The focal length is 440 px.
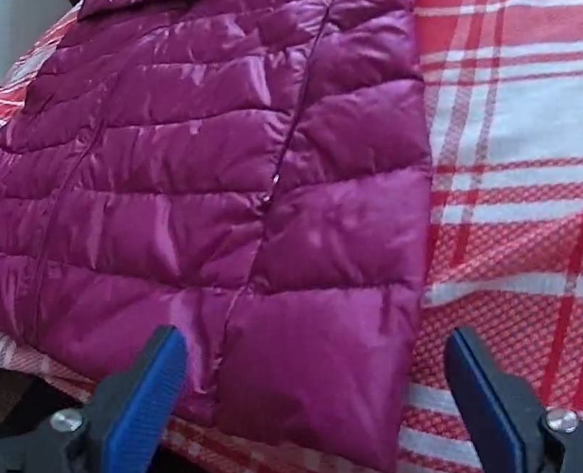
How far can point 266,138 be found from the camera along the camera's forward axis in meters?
0.188

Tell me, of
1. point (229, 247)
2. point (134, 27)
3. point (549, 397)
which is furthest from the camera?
point (134, 27)

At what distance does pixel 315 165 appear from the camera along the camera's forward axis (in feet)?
0.561

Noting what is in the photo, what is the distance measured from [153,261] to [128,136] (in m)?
0.090

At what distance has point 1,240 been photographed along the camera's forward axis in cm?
28.4

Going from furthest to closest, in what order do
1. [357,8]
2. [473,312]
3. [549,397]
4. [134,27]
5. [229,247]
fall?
[134,27], [357,8], [229,247], [473,312], [549,397]

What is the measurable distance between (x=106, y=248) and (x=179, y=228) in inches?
1.90

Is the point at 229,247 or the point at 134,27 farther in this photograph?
the point at 134,27

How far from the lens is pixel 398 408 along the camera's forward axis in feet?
0.383

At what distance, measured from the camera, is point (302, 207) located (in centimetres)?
16.3

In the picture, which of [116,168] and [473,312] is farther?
[116,168]

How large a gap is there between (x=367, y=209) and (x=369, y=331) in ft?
0.145

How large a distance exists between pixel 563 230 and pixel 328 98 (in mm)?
111

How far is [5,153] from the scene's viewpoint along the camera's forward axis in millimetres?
353

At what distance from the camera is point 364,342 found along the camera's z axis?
12.5 cm

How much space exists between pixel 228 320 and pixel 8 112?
44.9cm

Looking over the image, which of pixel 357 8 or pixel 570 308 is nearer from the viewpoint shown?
pixel 570 308

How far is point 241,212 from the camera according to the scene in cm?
17.5

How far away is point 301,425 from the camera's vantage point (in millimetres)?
123

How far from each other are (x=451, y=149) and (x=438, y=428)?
0.323 feet

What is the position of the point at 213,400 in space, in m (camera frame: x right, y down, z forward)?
(-0.027, 0.057, 0.145)

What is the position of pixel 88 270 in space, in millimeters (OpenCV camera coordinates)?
(-103, 18, 206)

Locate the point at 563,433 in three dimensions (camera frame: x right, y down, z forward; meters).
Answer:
(0.051, 0.039, 0.066)
